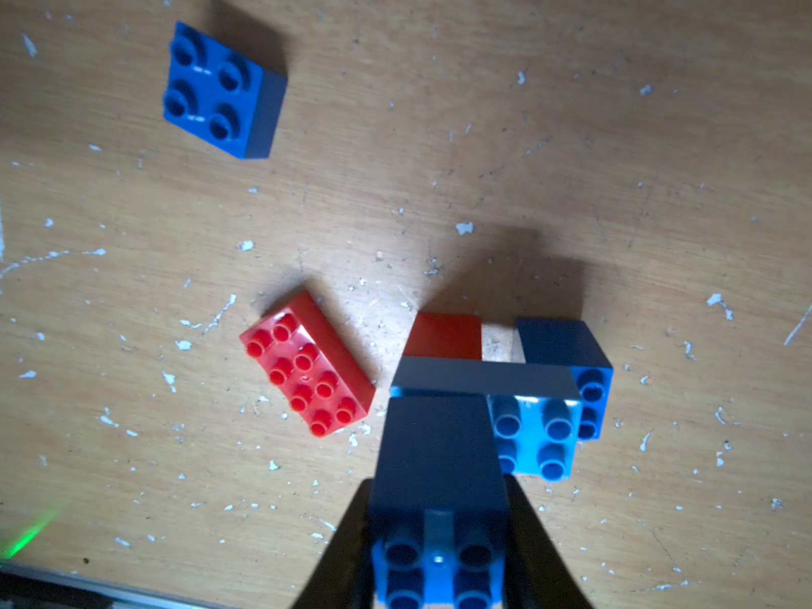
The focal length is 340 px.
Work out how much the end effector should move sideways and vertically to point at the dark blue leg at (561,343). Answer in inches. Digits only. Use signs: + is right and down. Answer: 2.2, -0.4
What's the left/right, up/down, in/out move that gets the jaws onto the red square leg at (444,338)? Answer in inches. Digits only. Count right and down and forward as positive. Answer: 0.3, -0.4, 2.4
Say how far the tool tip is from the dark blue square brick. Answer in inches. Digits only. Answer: 0.8
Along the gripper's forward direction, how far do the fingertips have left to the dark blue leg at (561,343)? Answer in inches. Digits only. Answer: 2.3
